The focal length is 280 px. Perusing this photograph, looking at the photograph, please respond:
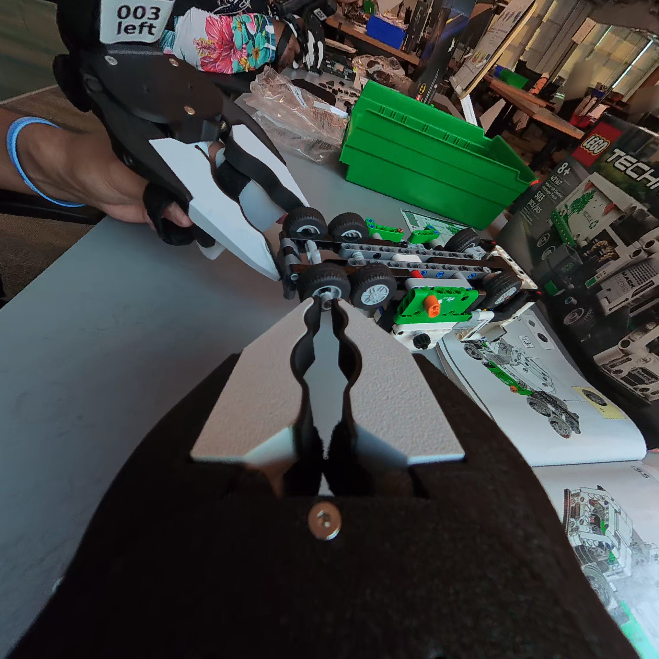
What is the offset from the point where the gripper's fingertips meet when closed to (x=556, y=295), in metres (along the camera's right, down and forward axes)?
(0.301, -0.030, 0.213)

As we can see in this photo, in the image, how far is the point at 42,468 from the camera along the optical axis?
0.463ft

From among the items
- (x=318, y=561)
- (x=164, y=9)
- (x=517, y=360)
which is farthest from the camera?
(x=517, y=360)

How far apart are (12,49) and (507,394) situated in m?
3.378

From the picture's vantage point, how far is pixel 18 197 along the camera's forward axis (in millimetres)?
296

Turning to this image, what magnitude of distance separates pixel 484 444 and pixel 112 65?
0.254m

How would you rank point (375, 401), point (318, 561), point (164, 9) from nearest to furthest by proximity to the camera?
point (318, 561) < point (375, 401) < point (164, 9)

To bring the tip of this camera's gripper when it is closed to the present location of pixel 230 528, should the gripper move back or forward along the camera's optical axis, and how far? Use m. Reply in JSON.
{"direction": "back", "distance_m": 0.104}

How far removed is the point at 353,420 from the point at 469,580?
37 millimetres

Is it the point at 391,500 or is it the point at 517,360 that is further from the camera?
the point at 517,360

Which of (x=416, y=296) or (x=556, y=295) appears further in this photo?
(x=556, y=295)

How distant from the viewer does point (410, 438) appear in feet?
0.222

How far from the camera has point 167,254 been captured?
0.827ft

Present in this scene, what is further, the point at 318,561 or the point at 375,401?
the point at 375,401

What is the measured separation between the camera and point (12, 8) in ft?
7.313

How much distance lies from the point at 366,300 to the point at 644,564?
263 mm

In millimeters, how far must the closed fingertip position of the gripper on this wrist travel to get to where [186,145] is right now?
129

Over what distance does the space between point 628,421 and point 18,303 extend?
1.676ft

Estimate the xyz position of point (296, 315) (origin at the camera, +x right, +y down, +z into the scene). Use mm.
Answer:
(-14, -6, 116)

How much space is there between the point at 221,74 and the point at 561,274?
975 mm

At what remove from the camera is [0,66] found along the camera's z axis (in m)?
1.688

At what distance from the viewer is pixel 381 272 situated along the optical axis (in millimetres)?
164

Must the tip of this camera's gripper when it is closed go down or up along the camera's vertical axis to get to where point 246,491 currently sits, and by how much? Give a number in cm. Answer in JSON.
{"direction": "down", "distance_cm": 4.9}

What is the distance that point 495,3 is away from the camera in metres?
0.903

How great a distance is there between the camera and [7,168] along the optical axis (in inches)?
8.44

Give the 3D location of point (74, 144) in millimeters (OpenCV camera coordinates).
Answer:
(-177, -129, 192)

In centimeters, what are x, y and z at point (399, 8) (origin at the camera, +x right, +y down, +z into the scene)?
(56.5, -258.6, 222.5)
